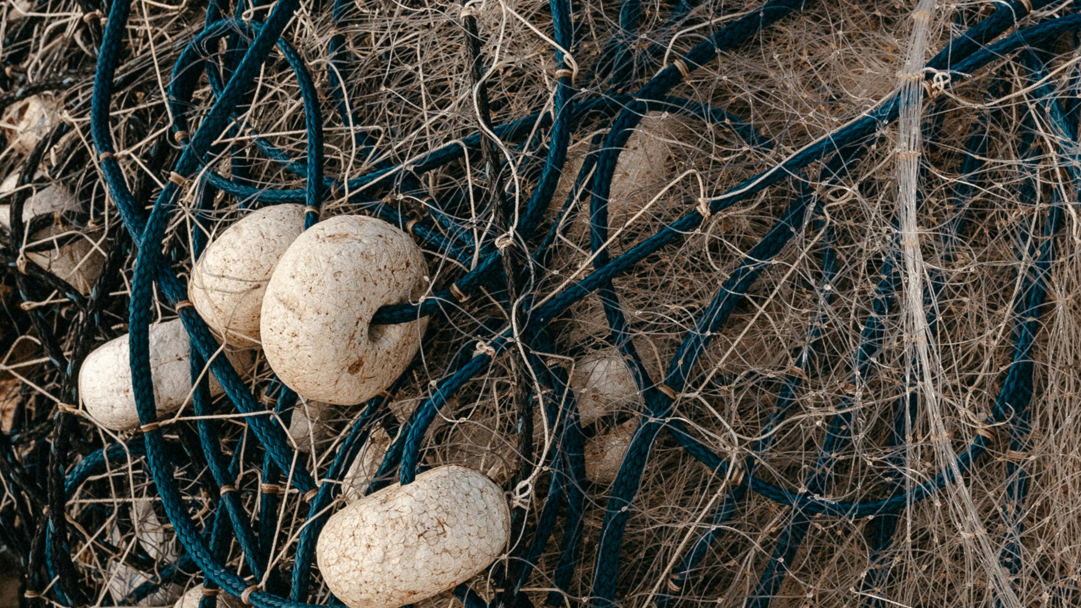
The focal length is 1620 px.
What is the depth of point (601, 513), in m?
0.768
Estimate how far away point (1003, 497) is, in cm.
73.6
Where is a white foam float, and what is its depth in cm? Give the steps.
Location: (413, 539)
Endpoints: (323, 577), (506, 502)
Apparent size = √((506 - 323)² + (577 - 502)²) = 198 px
Real size ≈ 8.2 cm
Depth = focal length × real size / apparent size = 1620 × 8.2 / 198 = 67.1 cm
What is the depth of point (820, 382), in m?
0.756
